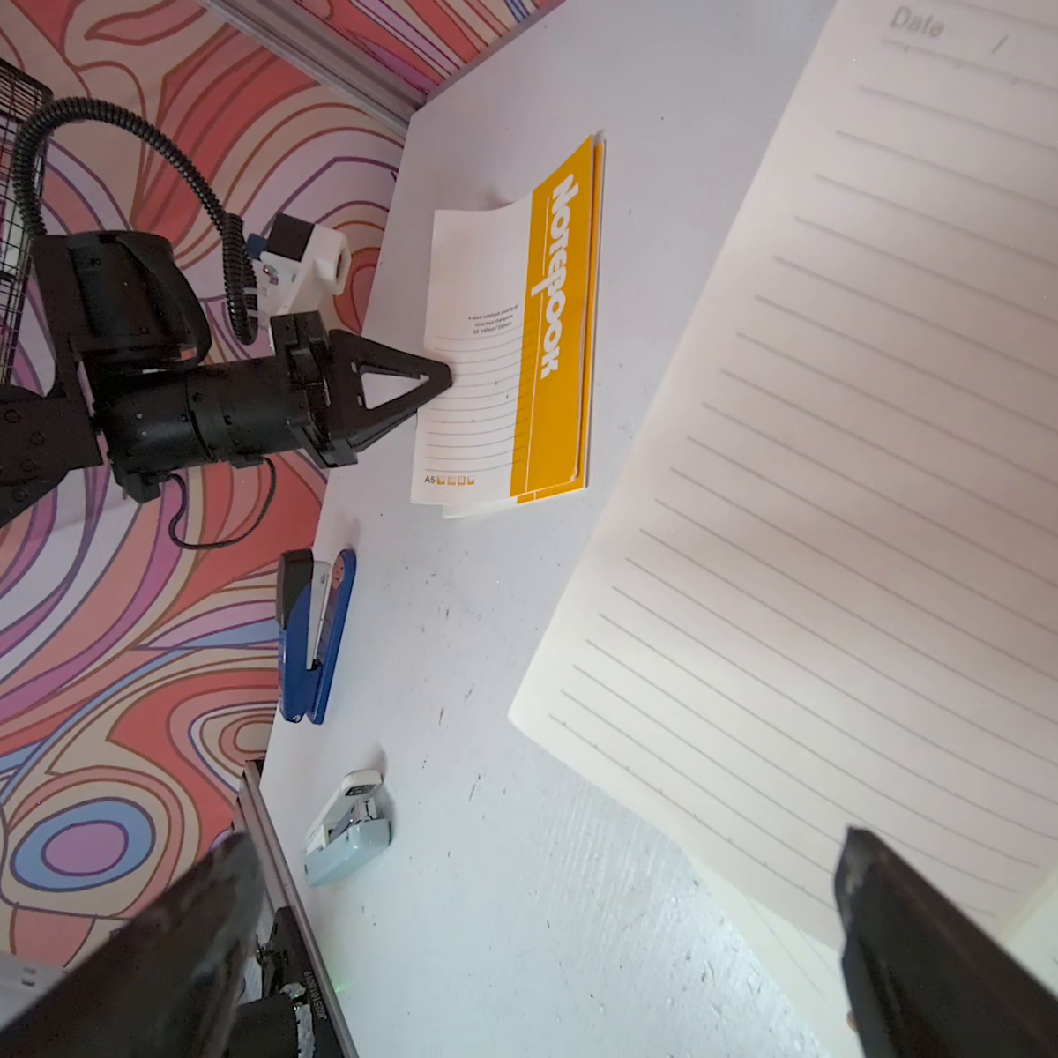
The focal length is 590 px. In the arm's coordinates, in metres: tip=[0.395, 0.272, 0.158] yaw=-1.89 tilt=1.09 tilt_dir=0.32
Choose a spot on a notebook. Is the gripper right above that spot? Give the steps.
Notebook: at (1035, 420)
Where the gripper would land: (821, 824)
Gap right in the image ~ 0.062 m
Gap up in the image ~ 0.081 m
Image right, in the arm's axes = (cos(yaw), sin(yaw)) = (cos(-1.89), sin(-1.89)) = (-0.314, -0.949)
Image up, in the arm's axes = (-sin(yaw), cos(yaw)) = (0.949, -0.314)
Move = gap right * image right + gap up * image up = 0.062 * (-0.314, -0.949) + 0.081 * (0.949, -0.314) = (0.057, -0.084) m
New position = tip + move = (0.395, 0.272) + (0.057, -0.084) = (0.452, 0.188) m
Distance to move = sqrt(0.057**2 + (-0.084)**2) = 0.102 m
Lined up (within 0.02 m)? 0.102 >= 0.02, so no
